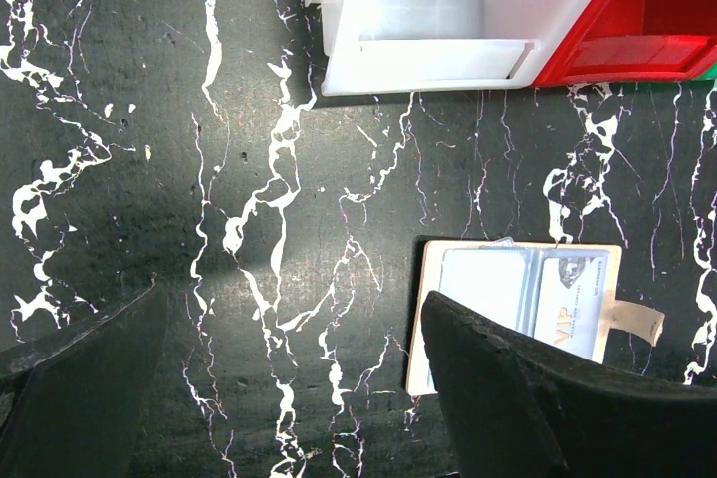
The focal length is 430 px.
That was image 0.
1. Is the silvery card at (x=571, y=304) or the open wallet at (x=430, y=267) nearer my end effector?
I'd say the open wallet.
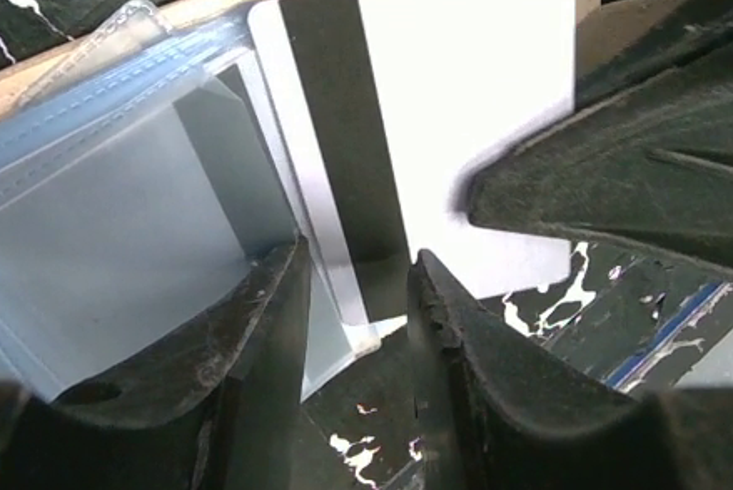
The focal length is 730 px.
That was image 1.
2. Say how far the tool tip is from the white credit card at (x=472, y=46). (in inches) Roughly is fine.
That's about 2 inches.
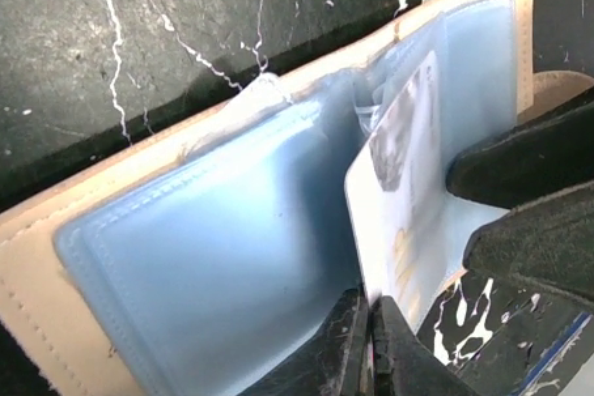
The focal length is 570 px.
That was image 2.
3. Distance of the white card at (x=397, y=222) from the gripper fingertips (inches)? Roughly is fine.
Roughly 1 inch.
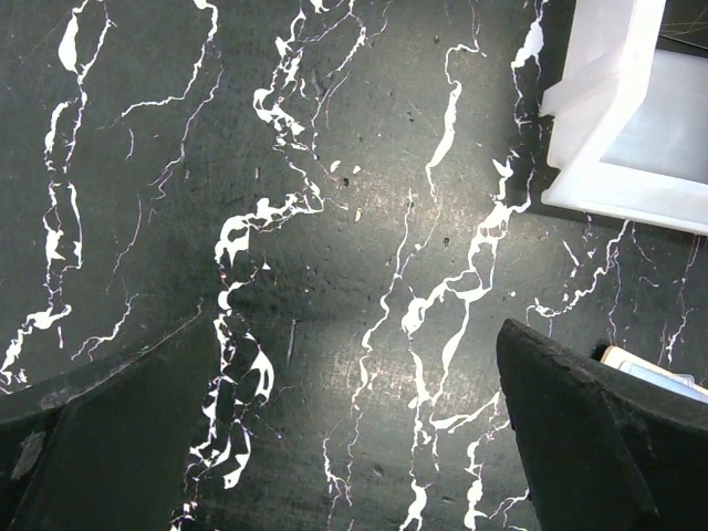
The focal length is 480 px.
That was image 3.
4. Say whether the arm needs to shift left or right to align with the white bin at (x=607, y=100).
Should be right.
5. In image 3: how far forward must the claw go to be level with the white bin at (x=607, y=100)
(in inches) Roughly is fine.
4 inches or so.
